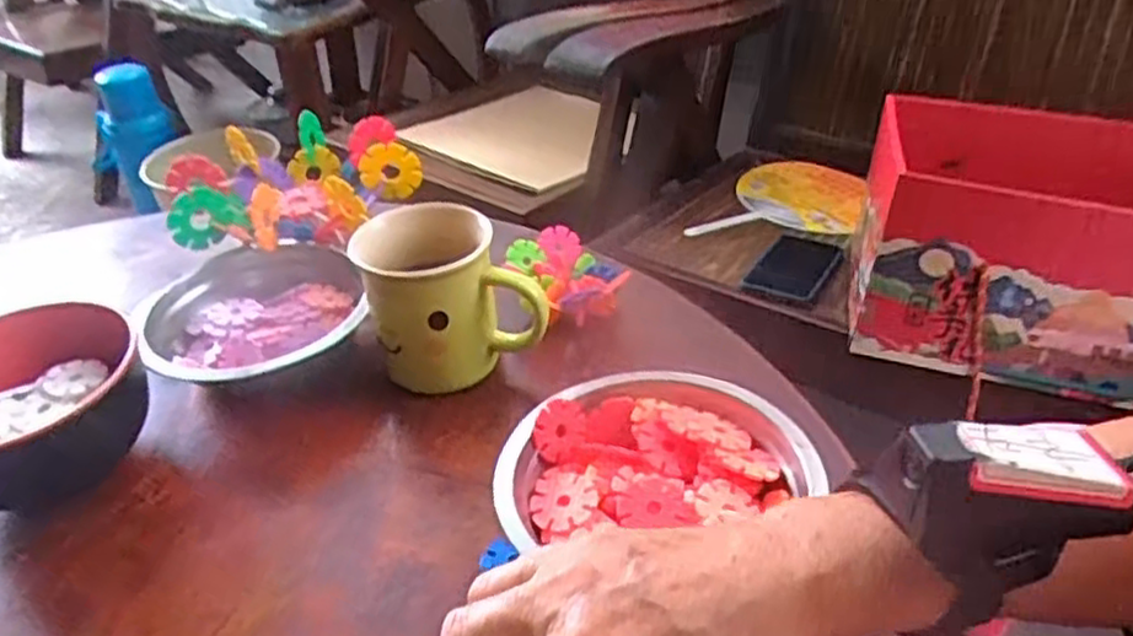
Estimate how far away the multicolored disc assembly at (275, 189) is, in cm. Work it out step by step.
Edge pixels: (165, 185), (423, 173)
True span ≈ 18.7 cm
Span in the image = sqrt((423 - 165)^2 + (185 - 173)^2) = 258 px
Focal length ≈ 850 px
Distance from the camera = focal length * true span / span in the image = 850 * 18.7 / 258 = 61.6 cm
